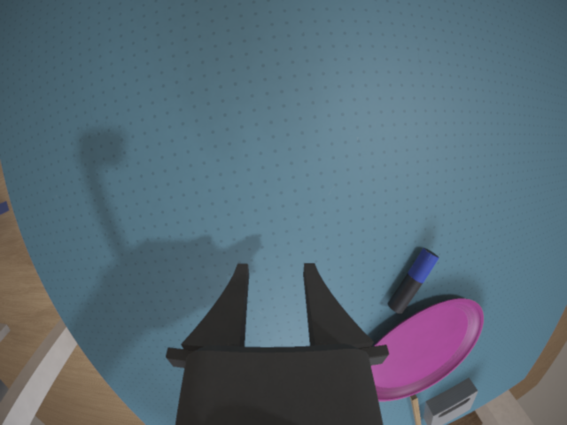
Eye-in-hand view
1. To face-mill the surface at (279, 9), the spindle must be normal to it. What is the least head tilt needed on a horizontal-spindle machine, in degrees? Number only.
90
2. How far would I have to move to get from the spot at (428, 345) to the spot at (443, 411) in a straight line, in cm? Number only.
19
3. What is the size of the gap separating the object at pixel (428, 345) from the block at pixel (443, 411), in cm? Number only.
9
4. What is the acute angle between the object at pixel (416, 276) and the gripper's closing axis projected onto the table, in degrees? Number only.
66
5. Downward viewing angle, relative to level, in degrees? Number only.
71
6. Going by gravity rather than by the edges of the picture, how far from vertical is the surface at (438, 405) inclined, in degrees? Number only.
0
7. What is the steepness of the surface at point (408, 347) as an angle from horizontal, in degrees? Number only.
0
